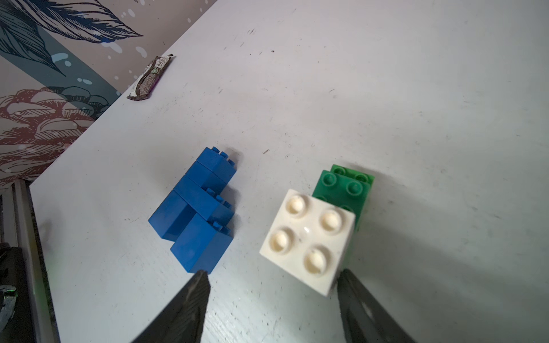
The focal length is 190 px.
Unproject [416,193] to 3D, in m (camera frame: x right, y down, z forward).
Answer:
(0.121, 0.019, 0.163)

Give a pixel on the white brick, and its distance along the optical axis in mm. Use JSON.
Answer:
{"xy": [308, 237], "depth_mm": 83}

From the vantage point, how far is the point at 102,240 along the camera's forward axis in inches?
10.12

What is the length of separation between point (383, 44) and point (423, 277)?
257 millimetres

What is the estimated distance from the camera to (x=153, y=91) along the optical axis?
405 millimetres

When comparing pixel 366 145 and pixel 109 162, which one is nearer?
pixel 366 145

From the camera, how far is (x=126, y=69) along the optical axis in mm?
496

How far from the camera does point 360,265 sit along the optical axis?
0.152 meters

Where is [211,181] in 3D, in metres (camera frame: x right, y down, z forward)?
(-0.067, 0.012, 0.209)

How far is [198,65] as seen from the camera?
1.298 feet

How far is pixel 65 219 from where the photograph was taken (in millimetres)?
303

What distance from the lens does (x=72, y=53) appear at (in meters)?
0.420

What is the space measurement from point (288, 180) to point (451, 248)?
0.138 metres

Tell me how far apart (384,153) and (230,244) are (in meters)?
0.174

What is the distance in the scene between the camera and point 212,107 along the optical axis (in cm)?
31.2

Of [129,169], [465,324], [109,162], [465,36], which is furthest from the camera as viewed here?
[109,162]

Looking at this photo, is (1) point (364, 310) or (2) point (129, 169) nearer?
(1) point (364, 310)

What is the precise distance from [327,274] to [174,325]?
0.184 ft
